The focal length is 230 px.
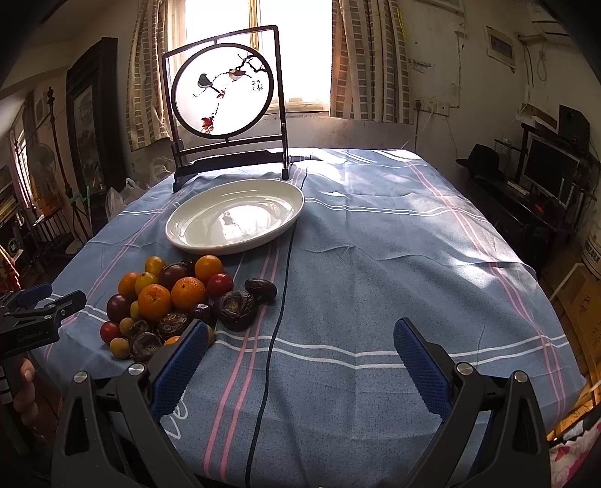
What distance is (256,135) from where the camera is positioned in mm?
1212

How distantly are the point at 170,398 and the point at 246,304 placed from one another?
0.544ft

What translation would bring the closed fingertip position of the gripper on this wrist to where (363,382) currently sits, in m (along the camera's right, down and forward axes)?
(0.050, 0.070, 0.039)

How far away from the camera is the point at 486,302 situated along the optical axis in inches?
8.28

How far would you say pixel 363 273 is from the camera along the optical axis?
27.6cm

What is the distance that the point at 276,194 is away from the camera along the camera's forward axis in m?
0.456

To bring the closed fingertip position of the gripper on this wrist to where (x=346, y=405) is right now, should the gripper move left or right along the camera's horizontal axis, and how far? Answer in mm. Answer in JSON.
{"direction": "right", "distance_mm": 34}

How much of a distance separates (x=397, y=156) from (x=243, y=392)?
2.692ft

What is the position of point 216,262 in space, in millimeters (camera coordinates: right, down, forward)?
(-107, 9, 276)

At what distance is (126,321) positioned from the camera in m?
0.214

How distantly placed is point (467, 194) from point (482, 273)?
1.198m

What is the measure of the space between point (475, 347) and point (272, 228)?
1.093ft

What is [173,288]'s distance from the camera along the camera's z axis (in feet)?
0.791

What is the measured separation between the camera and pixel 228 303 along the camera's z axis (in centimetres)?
23.2

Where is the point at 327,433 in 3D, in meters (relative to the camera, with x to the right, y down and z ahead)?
(0.019, 0.130, 0.133)

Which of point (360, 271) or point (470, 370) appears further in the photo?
point (360, 271)

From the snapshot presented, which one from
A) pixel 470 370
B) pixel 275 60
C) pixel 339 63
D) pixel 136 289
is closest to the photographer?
pixel 470 370

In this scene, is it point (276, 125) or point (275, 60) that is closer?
point (275, 60)

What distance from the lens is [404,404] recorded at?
145mm

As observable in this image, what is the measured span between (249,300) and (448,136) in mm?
1458

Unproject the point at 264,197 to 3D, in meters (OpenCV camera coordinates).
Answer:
(-0.076, -0.118, 0.458)

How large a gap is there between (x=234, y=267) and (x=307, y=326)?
0.465ft

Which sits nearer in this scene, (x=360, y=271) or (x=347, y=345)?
(x=347, y=345)

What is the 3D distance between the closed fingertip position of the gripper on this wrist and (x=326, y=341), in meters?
0.091

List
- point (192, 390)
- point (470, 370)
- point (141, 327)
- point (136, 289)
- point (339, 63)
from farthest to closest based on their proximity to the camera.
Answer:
point (339, 63)
point (136, 289)
point (141, 327)
point (192, 390)
point (470, 370)

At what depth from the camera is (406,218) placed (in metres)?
0.388

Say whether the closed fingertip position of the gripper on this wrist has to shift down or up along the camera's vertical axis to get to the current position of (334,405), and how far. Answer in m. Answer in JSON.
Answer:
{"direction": "down", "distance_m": 0.081}
